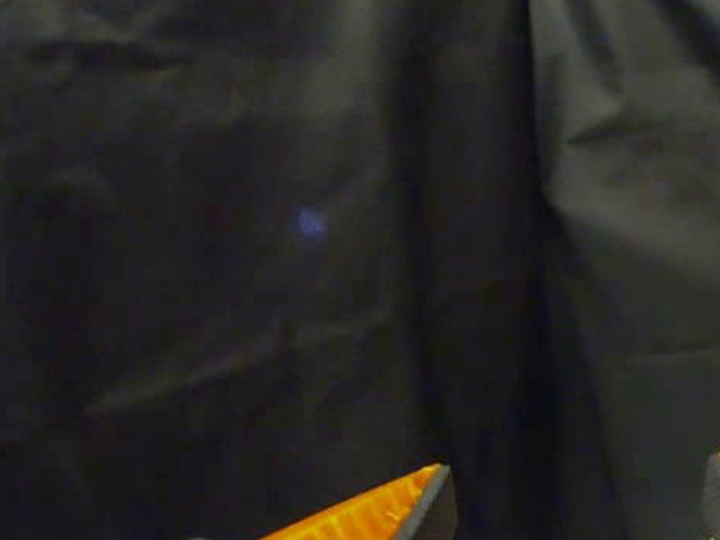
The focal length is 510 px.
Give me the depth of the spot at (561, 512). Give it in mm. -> 632
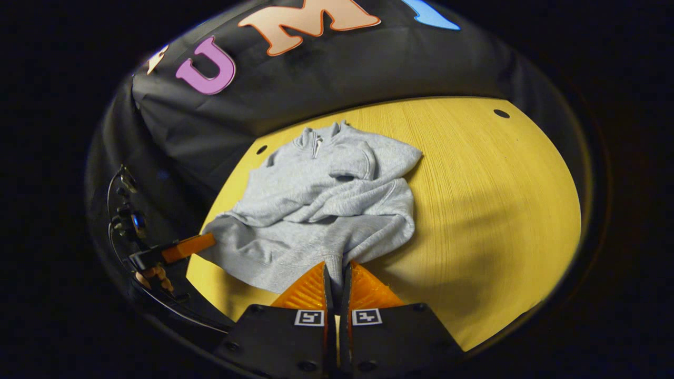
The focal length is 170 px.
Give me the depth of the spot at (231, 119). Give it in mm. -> 529
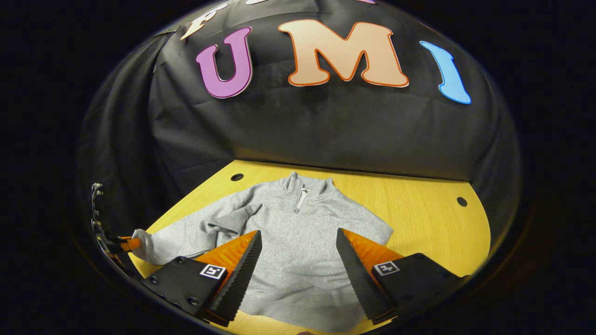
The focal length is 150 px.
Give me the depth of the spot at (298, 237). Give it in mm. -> 298
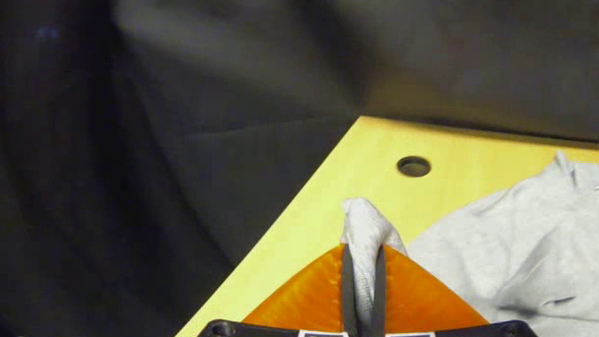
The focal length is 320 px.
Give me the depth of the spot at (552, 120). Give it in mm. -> 397
